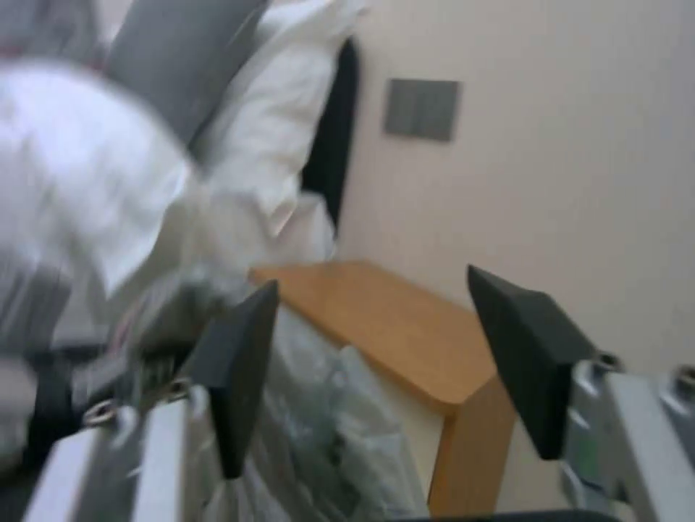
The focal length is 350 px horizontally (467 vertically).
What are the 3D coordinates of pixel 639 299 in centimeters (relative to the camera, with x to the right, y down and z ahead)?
(44.3, 4.2, 52.7)

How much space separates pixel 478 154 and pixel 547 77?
14.5cm

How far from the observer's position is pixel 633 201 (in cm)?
52.9

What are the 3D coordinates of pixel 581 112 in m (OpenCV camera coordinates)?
(0.382, -0.185, 0.568)

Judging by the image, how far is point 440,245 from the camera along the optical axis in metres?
0.736

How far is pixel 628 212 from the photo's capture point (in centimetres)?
53.4

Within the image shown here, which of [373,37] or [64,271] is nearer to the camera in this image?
[64,271]

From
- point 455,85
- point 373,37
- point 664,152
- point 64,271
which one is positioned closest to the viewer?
point 64,271

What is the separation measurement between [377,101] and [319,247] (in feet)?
0.955

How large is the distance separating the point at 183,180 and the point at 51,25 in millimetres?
388

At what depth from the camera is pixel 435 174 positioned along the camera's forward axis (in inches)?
29.09

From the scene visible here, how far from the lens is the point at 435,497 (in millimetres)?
408

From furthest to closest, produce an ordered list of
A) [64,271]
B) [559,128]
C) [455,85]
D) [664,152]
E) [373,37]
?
[373,37]
[455,85]
[559,128]
[664,152]
[64,271]

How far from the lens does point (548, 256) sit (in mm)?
607

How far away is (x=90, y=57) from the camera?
60.9cm

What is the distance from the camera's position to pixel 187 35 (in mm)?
655

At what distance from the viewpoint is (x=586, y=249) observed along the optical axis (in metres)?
0.570

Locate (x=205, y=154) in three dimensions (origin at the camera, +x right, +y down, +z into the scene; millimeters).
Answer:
(-306, -175, 754)

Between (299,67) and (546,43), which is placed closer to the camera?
(546,43)

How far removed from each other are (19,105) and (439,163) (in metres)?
0.661

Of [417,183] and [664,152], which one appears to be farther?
[417,183]

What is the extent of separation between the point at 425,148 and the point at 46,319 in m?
0.668

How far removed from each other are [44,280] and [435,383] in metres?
0.474
